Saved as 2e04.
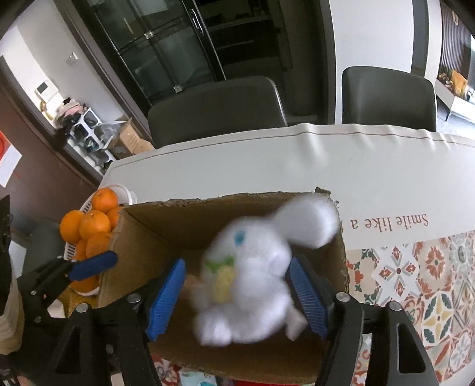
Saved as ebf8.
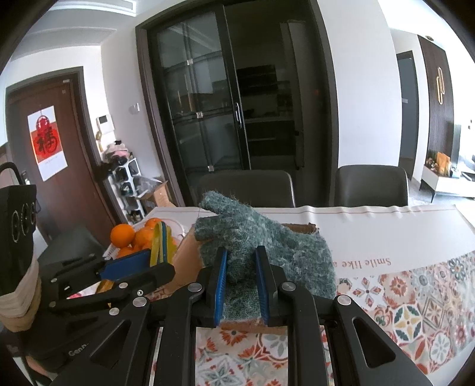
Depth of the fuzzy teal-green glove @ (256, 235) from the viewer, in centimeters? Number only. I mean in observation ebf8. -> 12.7
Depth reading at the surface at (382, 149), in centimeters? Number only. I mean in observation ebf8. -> 107.3
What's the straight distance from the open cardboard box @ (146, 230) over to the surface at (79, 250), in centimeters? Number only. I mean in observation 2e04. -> 25.6
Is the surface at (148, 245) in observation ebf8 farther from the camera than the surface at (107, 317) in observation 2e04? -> yes
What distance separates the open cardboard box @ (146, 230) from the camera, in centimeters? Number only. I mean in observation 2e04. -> 24.6
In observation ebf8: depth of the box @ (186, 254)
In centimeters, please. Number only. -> 31.8
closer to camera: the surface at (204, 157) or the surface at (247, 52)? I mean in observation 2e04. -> surface at (204, 157)
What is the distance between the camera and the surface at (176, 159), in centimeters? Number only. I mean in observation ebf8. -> 167.3
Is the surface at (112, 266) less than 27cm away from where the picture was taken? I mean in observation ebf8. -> yes
